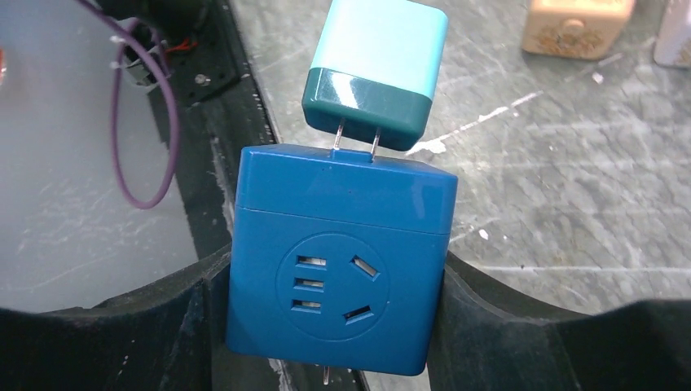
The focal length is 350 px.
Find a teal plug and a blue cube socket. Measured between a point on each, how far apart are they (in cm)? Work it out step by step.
Teal plug: at (370, 87), depth ≈ 11.0 cm
Blue cube socket: at (344, 216), depth ≈ 9.4 cm
Difference in the image plane ≈ 4.0 cm
Depth difference = 11.0 - 9.4 = 1.6 cm
Total distance = √(difference in the image plane² + depth difference²) = √(4.0² + 1.6²) = 4.3 cm
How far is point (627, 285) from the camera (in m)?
0.241
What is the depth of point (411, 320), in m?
0.097
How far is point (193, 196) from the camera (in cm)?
36.3
